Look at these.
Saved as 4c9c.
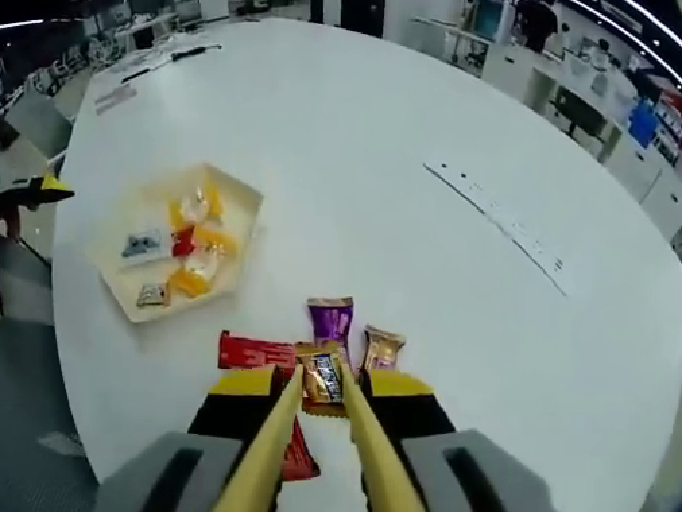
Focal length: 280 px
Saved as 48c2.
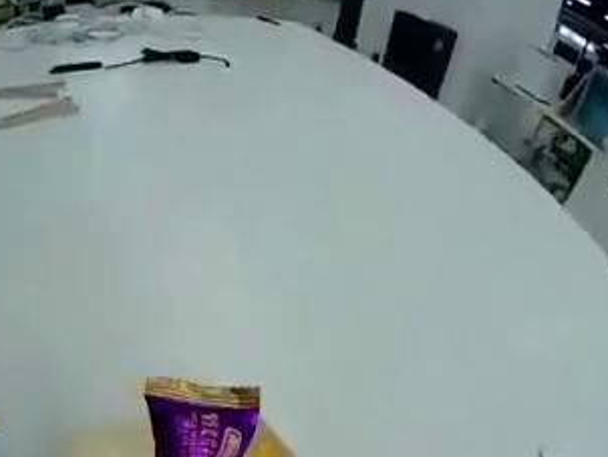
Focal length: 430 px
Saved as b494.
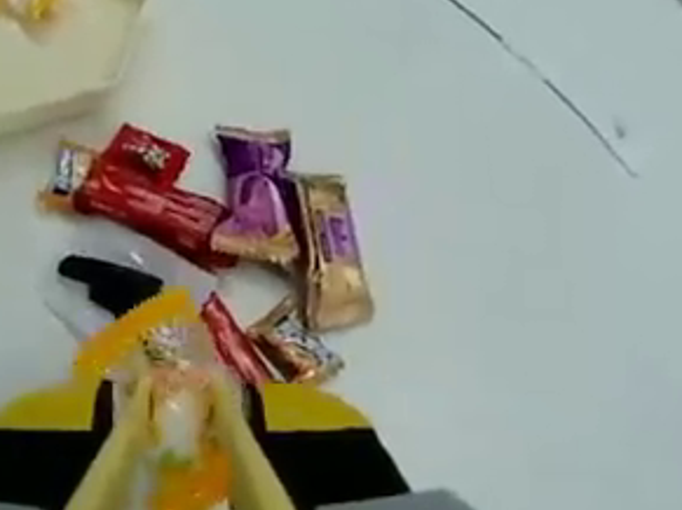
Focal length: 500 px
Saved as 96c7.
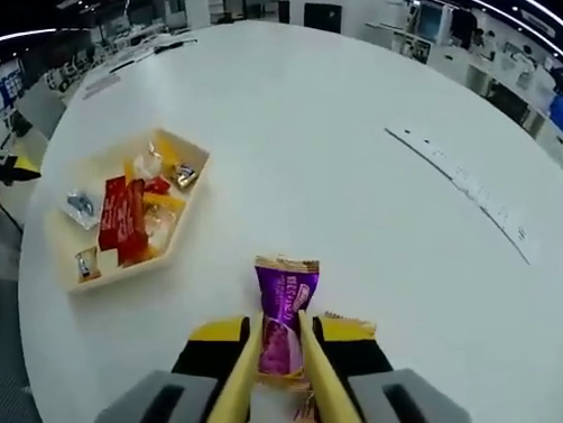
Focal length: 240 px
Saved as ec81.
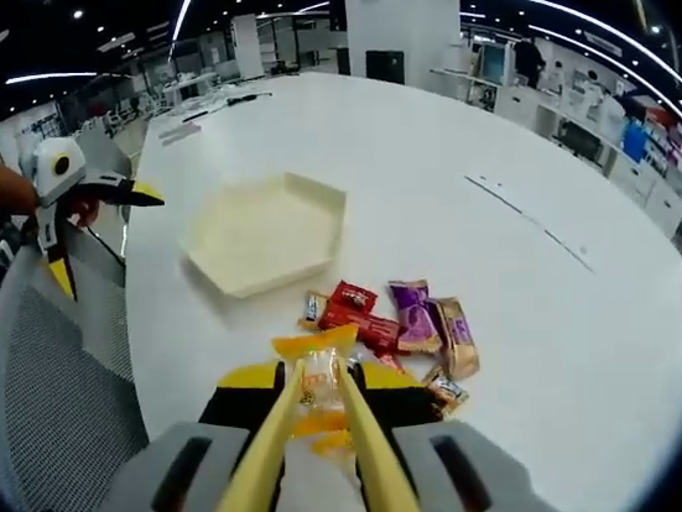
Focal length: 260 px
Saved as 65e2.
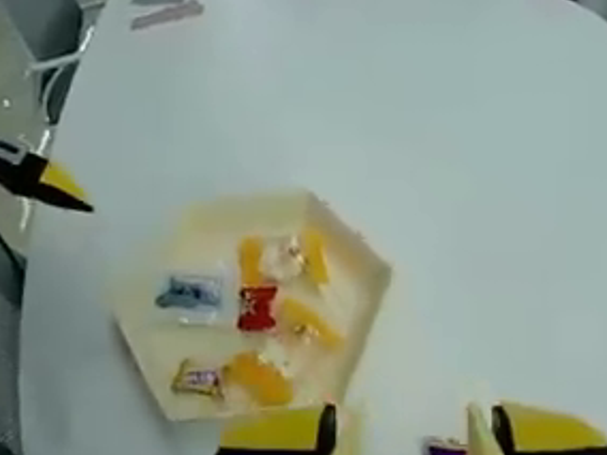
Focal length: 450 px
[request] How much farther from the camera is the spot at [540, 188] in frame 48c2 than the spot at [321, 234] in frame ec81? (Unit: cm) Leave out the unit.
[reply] 60.1
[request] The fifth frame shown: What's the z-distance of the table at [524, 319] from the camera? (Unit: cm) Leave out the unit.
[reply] 23.1
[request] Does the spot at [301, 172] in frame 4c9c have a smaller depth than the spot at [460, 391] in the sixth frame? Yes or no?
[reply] No
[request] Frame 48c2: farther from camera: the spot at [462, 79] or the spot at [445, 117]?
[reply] spot at [462, 79]
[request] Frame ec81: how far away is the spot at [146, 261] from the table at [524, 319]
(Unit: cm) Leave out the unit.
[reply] 49.4
